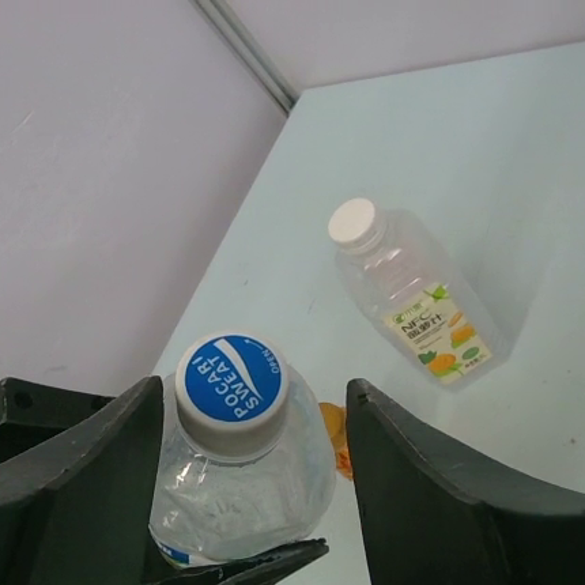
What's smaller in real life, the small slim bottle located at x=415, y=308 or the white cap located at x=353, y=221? The white cap
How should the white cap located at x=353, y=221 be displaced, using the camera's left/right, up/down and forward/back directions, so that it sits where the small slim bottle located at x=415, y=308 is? Right: 5.3 centimeters / down: 6.1 centimeters / forward: 2.8 centimeters
